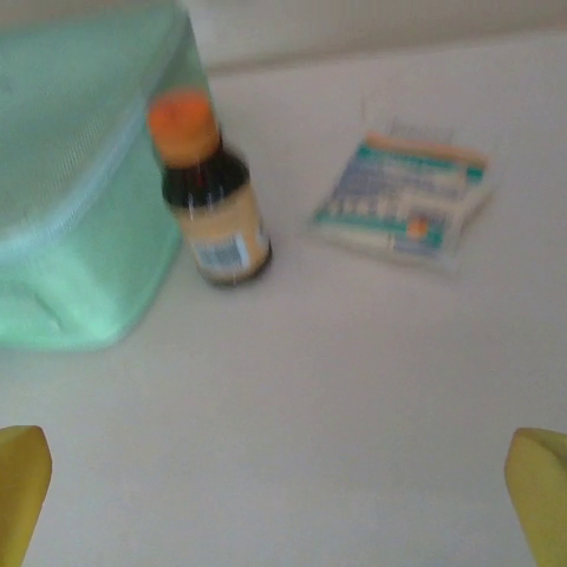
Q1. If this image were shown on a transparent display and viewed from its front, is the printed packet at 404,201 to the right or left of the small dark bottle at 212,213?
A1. right

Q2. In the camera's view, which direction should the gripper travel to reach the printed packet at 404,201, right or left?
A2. right

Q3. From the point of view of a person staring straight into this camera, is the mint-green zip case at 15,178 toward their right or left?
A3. right

